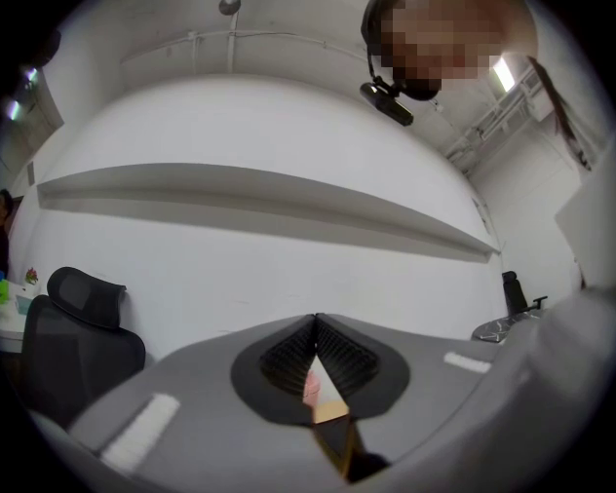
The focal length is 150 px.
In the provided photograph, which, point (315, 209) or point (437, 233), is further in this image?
point (437, 233)

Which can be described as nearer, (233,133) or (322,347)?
(322,347)

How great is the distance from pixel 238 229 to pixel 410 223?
0.83 meters

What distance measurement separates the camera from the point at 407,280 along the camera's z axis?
64.1 cm

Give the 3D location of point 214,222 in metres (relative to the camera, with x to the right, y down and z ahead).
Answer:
(-0.348, -0.089, 0.493)

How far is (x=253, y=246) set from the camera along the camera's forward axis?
19.83 inches

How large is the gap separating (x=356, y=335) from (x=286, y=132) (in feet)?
2.40

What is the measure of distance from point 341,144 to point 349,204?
322 mm

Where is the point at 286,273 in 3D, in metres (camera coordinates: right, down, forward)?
(-0.076, 0.094, 0.503)

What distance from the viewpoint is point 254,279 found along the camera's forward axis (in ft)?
1.54

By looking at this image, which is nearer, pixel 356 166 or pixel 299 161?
pixel 299 161

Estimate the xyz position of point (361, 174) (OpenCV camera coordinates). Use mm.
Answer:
(222, -300, 557)

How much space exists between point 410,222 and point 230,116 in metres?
1.06

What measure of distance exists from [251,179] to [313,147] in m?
0.30

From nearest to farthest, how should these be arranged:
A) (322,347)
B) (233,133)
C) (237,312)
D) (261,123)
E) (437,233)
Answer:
(322,347), (237,312), (233,133), (261,123), (437,233)

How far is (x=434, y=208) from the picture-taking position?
0.67 metres

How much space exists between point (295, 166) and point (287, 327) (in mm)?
508

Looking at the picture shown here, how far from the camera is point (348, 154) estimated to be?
0.60 m

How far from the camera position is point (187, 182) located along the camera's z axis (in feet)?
1.46

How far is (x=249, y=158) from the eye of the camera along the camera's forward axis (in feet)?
1.42

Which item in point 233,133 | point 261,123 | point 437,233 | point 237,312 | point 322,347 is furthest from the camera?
point 437,233

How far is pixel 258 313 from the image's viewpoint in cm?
43.4

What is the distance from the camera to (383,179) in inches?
23.49
